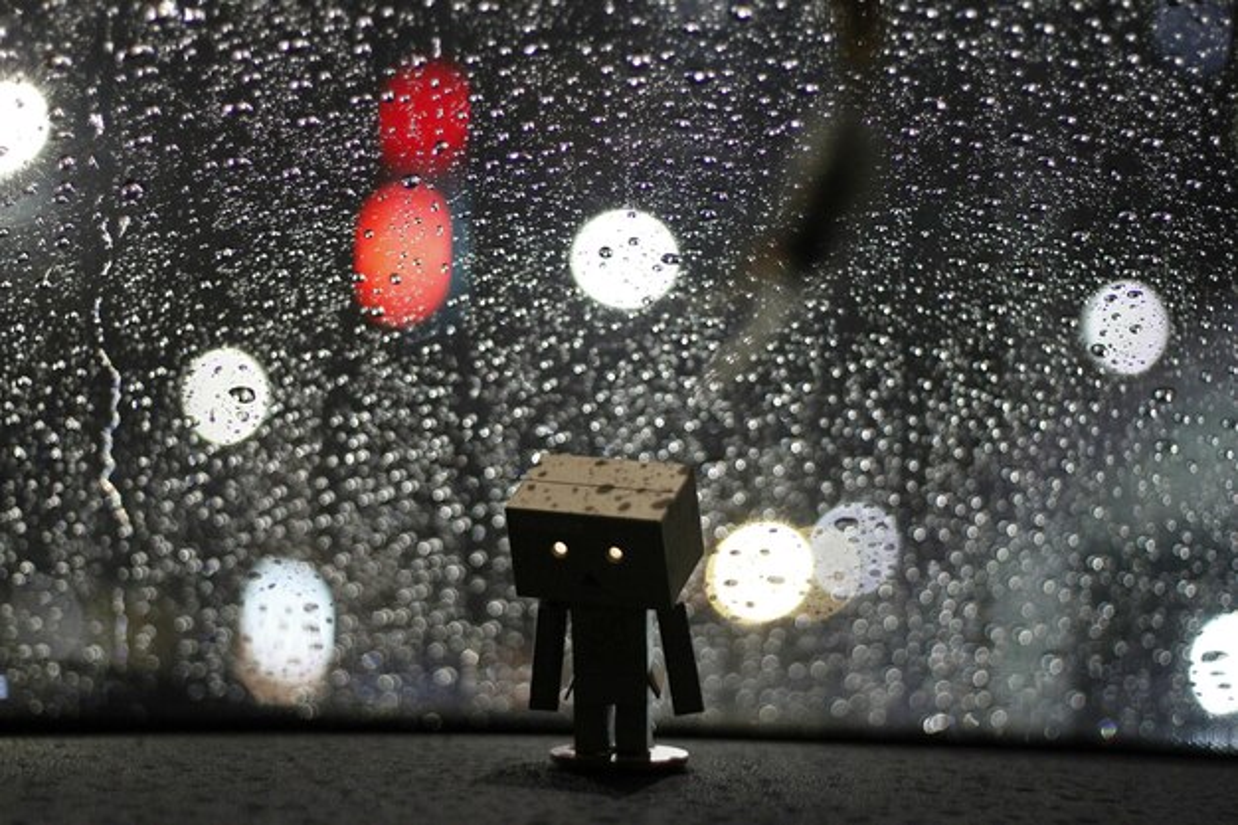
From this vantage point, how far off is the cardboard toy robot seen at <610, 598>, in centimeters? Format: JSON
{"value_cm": 52}
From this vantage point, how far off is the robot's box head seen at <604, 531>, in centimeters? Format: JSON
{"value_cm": 51}
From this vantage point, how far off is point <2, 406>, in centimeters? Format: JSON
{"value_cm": 62}
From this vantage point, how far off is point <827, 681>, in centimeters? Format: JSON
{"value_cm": 62}
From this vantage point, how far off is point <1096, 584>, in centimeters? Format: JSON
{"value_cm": 62}
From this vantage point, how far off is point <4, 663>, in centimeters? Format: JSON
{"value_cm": 61}
